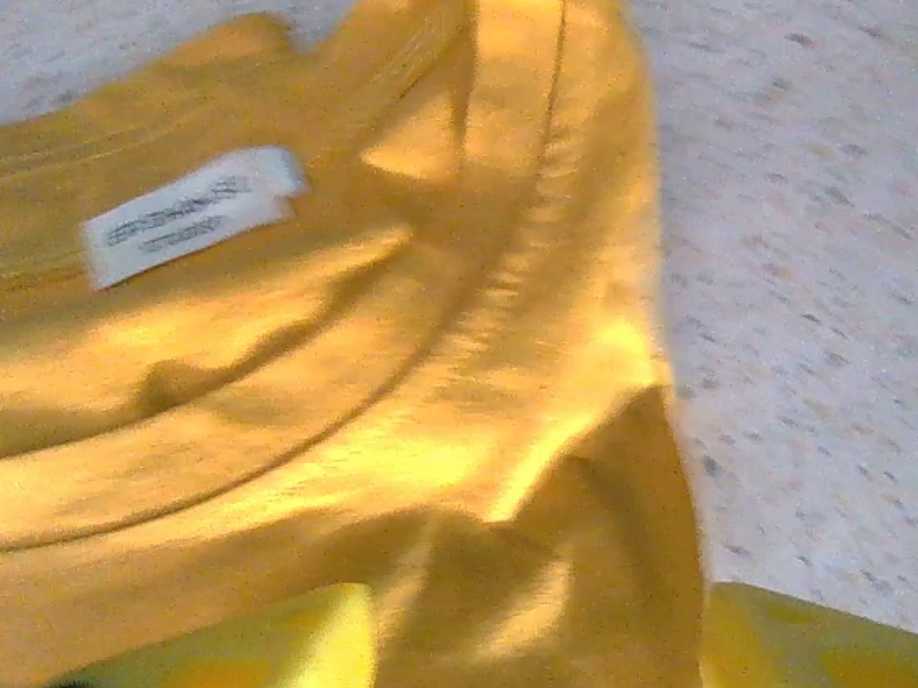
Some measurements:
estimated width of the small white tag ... 2.0cm.
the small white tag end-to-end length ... 6.2cm.
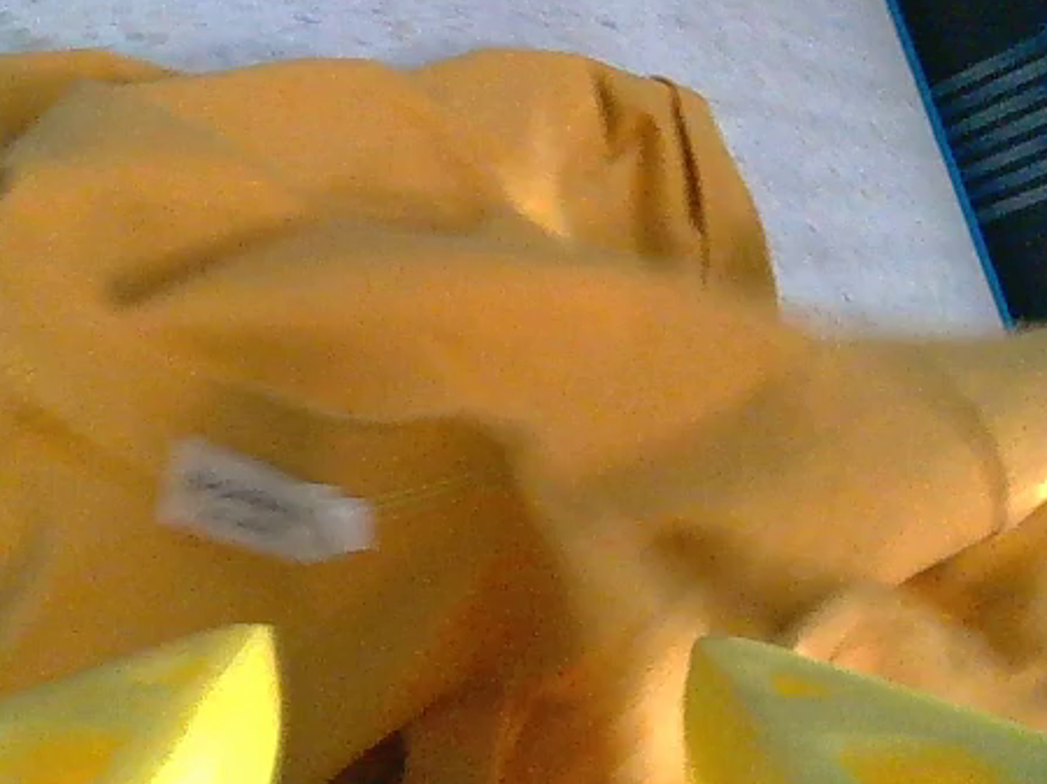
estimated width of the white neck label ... 1.9cm.
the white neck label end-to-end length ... 4.8cm.
